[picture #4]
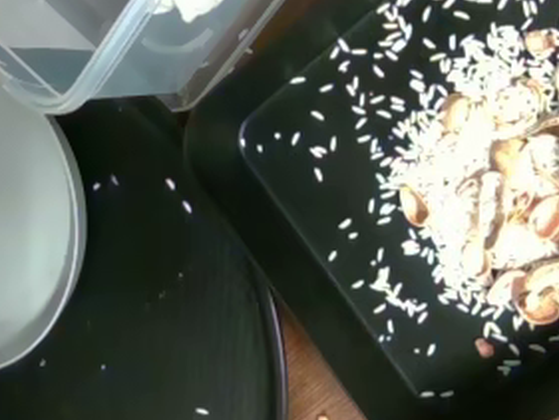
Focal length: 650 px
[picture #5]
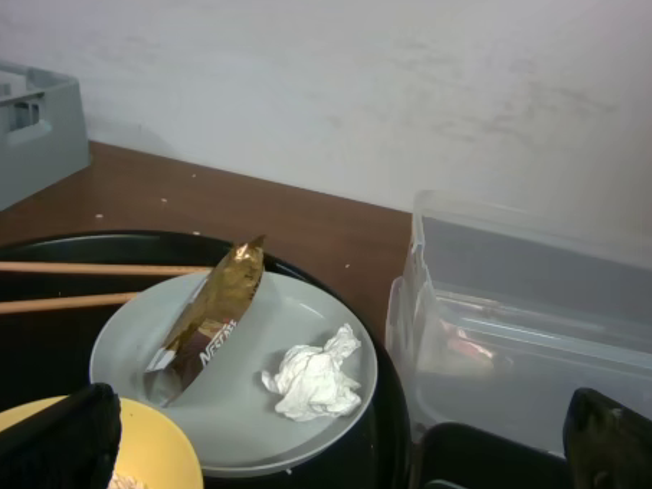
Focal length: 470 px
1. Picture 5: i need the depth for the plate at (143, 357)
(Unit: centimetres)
Roughly 32.2 centimetres
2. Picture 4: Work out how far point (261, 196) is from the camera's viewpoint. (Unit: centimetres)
Roughly 31.5 centimetres
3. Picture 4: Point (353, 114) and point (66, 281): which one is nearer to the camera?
Point (353, 114)
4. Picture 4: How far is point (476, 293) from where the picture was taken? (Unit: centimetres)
Roughly 29.0 centimetres
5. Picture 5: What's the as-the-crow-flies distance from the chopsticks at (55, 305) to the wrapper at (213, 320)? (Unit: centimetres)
Roughly 12.4 centimetres
